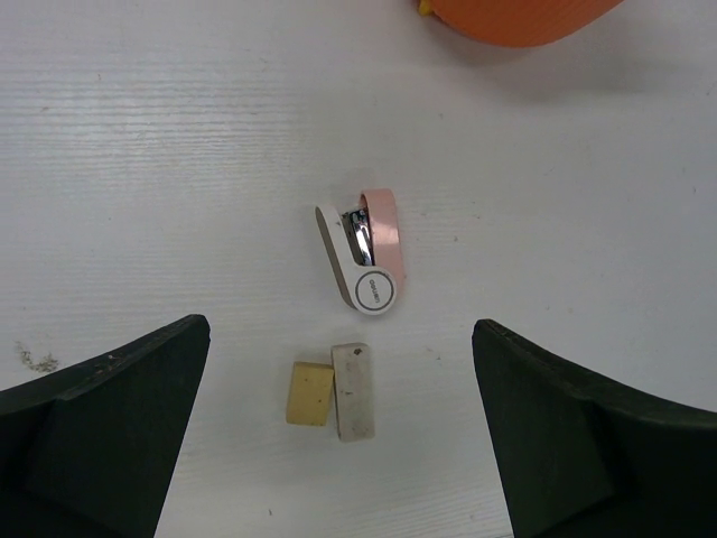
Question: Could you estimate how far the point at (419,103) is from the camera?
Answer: Its depth is about 0.259 m.

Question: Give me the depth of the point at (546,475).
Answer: 0.093 m from the camera.

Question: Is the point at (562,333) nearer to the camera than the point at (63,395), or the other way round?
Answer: It's the point at (63,395).

